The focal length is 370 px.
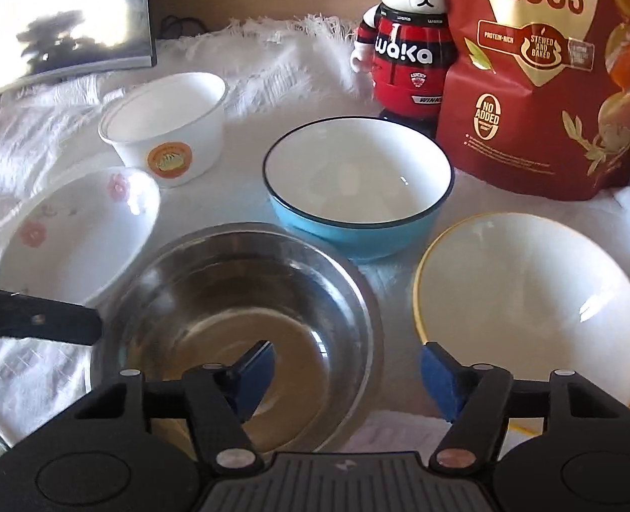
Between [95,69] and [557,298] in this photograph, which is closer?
[557,298]

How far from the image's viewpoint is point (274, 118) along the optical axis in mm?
434

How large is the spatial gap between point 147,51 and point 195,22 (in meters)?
0.14

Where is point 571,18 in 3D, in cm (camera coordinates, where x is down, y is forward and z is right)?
(-19.9, 20.7, 20.5)

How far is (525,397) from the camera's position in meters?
0.08

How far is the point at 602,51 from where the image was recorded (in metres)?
0.22

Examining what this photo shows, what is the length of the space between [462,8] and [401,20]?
6.1 centimetres

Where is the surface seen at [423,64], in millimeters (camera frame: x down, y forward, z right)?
(-184, 312, 100)

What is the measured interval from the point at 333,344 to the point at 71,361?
0.677 ft

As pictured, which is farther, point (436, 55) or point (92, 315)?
point (436, 55)

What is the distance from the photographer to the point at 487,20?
0.24 m

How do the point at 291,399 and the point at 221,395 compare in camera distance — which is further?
the point at 291,399

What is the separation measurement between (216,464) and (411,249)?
26.6cm

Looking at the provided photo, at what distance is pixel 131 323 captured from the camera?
0.22 m

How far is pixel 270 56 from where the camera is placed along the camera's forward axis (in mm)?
453

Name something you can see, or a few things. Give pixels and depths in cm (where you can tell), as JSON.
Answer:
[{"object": "steel bowl", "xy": [242, 313], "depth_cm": 26.5}, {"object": "red quail-egg bag", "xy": [568, 53], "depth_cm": 22.7}, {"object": "monitor", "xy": [56, 8]}, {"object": "yellow-rimmed plate", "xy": [533, 303], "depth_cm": 22.8}, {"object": "blue bowl", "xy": [360, 188], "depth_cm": 31.6}, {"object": "white paper cup", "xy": [167, 125]}]

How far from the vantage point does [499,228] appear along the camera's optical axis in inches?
8.91

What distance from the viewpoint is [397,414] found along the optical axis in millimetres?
179
